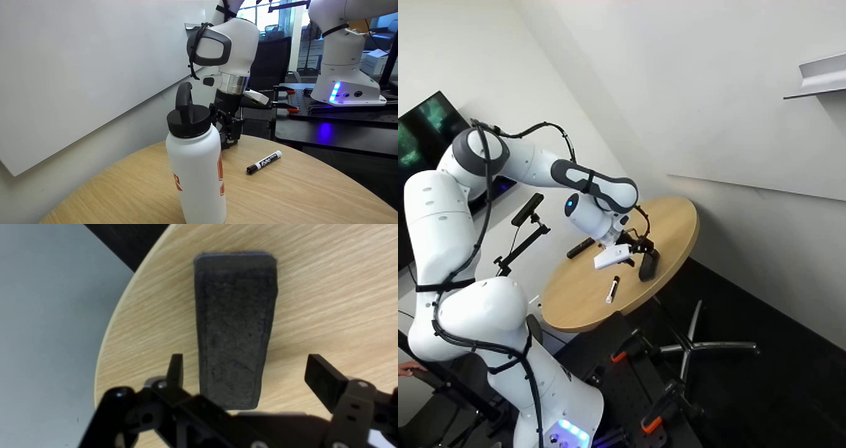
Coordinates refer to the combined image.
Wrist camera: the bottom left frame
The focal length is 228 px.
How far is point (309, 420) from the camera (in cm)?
9.3
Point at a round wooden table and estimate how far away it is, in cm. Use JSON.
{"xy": [149, 339], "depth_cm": 18.6}
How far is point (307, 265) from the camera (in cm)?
14.9
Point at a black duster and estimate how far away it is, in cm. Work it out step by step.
Position in the image: (236, 326)
Opposite edges: (197, 332), (271, 329)
Span in the image = sqrt((271 - 197)^2 + (332 - 329)^2) = 74 px
Physical span: about 5.0 cm
Depth = focal length * physical span / span in the image = 228 * 5.0 / 74 = 15.4 cm
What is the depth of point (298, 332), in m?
0.180
